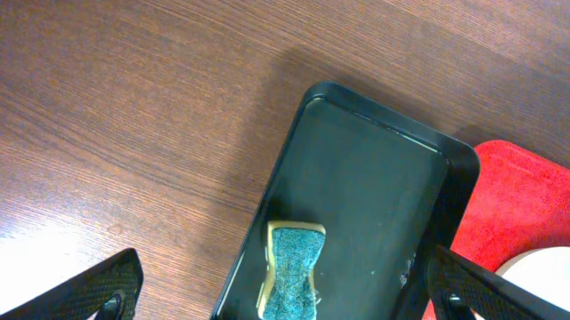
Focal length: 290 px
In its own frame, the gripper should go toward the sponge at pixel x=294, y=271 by 0.008 meters right and 0.137 meters down.
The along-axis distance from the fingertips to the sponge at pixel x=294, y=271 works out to 0.124 meters.
